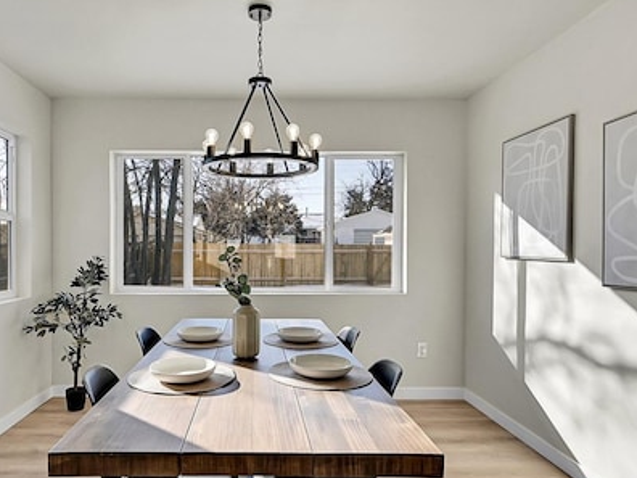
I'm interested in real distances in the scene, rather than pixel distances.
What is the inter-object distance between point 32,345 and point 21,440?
85 cm

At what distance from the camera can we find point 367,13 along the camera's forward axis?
2917 mm

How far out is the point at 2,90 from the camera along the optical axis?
3.45 metres

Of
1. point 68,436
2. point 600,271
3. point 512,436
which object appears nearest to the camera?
point 68,436

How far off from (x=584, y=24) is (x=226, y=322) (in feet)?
8.54

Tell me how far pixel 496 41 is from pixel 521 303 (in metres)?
1.69

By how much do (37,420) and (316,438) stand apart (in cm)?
314

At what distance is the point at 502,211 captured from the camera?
4039 mm

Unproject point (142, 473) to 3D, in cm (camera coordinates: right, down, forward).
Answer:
(-45, 60, 130)

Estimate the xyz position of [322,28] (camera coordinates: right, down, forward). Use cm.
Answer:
(1, -119, 307)

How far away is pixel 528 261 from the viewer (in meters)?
3.67

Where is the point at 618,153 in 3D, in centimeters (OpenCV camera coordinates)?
(144, -41, 279)

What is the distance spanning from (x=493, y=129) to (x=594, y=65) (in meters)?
1.21

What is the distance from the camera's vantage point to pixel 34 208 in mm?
3935

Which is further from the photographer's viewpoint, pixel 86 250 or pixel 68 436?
pixel 86 250

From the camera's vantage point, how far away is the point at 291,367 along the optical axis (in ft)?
6.85

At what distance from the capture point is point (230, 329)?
3.02 metres

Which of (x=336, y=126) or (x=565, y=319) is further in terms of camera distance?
(x=336, y=126)

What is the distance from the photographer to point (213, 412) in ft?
5.25

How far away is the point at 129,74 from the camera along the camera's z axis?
3743mm

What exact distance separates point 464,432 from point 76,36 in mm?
3620

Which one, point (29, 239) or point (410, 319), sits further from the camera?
point (410, 319)

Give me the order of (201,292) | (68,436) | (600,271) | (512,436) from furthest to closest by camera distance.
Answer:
(201,292), (512,436), (600,271), (68,436)
